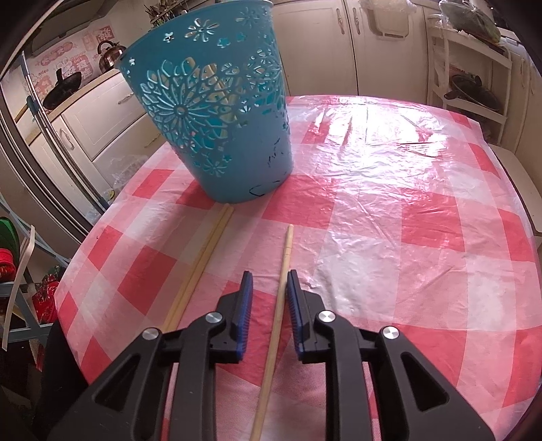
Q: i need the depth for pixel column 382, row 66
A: Approx. 64.6 cm
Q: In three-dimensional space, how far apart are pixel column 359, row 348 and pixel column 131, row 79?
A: Approx. 19.2 cm
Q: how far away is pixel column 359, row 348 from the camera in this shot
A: Approx. 6.3 cm
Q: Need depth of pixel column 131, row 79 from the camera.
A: Approx. 8.8 cm
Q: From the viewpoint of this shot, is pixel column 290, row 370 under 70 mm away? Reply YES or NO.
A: NO
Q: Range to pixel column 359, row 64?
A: Approx. 69.5 cm
